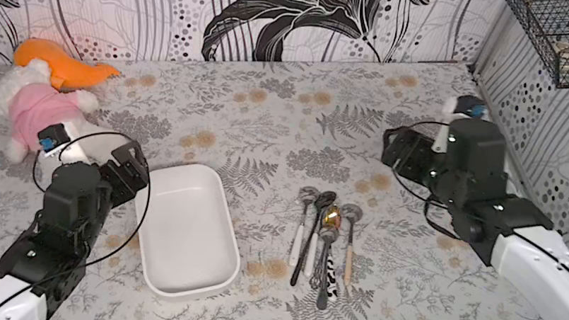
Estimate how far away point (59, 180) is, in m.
0.598
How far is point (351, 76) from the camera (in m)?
1.224
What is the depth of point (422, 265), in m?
0.922
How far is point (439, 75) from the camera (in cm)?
123.0
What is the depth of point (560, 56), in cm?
74.0
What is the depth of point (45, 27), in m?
1.190
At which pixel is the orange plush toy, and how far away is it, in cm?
(66, 70), 117.4 cm
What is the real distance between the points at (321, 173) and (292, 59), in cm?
33.7
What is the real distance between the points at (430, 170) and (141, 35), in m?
0.731
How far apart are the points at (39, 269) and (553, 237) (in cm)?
56.2
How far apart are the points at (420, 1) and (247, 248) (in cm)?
66.6
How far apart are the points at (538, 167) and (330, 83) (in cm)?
46.0
